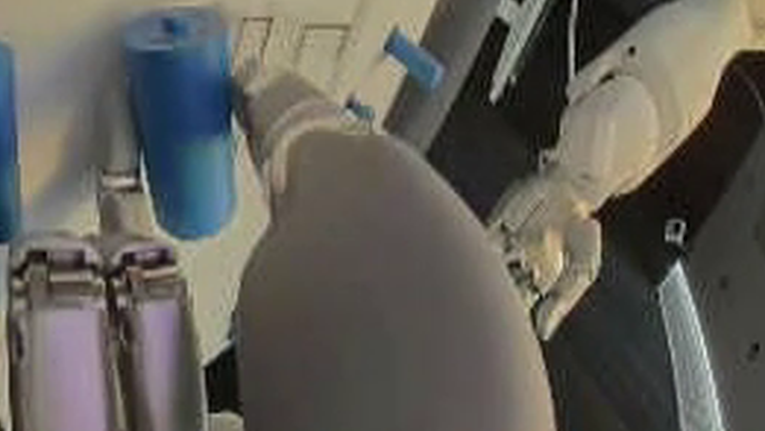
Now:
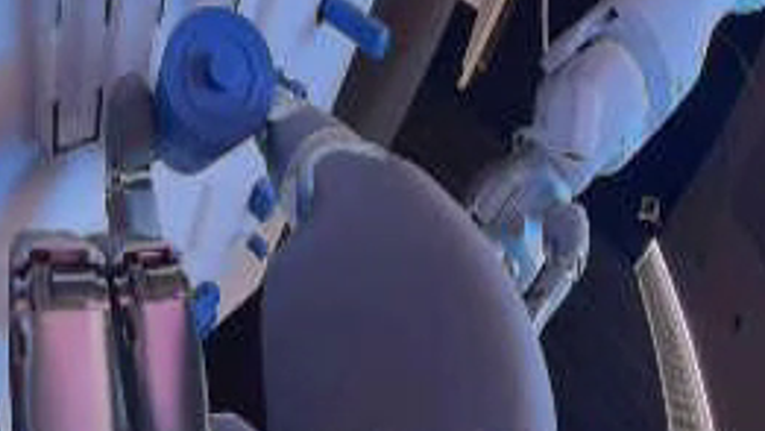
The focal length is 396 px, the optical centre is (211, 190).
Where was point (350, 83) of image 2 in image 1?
[400, 102]
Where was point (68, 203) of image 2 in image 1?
hidden
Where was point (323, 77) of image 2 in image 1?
[380, 99]
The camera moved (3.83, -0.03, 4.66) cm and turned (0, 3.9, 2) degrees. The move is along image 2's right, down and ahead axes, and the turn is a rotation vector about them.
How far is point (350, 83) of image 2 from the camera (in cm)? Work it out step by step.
In image 1: (400, 102)
Lens distortion: too large to triangulate
Estimated depth ≈ 34.5 cm
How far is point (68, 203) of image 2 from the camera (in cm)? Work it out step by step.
In image 1: hidden, so can't triangulate
Estimated depth ≈ 16.1 cm
